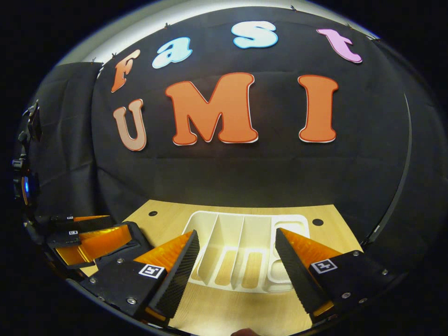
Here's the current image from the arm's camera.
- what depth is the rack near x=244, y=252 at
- It's roughly 41.8 centimeters from the lens.
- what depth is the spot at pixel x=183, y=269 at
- It's roughly 8.5 centimeters from the lens.
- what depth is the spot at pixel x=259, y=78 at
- It's roughly 43.1 centimeters from the lens.
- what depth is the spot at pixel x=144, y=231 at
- It's roughly 58.1 centimeters from the lens.
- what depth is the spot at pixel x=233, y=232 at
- It's roughly 44.8 centimeters from the lens.
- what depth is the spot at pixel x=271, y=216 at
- It's roughly 38.7 centimeters from the lens.
